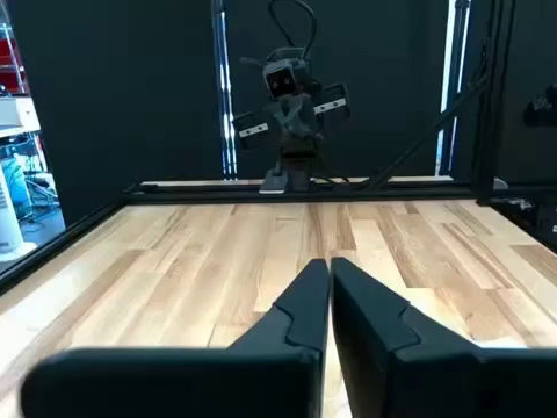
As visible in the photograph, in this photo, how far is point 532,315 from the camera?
15.09 inches

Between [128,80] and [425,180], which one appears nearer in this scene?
[425,180]

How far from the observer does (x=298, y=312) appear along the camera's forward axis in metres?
0.070

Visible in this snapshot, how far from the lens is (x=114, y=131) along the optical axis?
1263 millimetres

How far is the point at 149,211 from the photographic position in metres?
0.758

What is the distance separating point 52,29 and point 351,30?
917mm

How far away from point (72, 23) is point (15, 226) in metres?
2.319

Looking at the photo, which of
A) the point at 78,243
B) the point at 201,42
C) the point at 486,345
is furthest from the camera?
the point at 201,42

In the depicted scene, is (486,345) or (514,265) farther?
(514,265)

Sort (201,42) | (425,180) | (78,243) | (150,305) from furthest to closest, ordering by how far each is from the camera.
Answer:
(201,42) → (425,180) → (78,243) → (150,305)

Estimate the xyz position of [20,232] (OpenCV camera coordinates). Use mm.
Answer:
(-1979, 184, 2964)

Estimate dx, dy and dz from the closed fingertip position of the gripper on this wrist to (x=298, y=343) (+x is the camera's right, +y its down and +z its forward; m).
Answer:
(-0.013, 0.001, -0.049)

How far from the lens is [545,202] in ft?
2.367

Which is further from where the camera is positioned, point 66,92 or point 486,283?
point 66,92

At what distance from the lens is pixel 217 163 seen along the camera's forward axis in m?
1.272

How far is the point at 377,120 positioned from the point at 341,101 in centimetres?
67.7

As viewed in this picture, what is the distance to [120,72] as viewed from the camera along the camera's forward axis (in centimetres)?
120.9

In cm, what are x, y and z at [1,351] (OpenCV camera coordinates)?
(-27.1, 14.0, 37.8)

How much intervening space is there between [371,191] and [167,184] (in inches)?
20.00

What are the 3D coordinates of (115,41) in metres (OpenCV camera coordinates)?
(-0.502, -0.518, 1.184)

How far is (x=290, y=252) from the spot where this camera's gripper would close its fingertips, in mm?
448

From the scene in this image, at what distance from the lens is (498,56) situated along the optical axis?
63.0 centimetres

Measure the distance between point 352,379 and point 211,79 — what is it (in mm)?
1220

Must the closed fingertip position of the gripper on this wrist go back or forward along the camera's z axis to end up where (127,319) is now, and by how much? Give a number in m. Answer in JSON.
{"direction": "forward", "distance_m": 0.308}

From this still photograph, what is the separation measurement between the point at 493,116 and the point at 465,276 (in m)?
0.360

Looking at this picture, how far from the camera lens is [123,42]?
1.183 metres

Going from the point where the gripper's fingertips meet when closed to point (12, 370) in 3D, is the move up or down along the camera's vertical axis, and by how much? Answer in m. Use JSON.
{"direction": "down", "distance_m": 0.127}
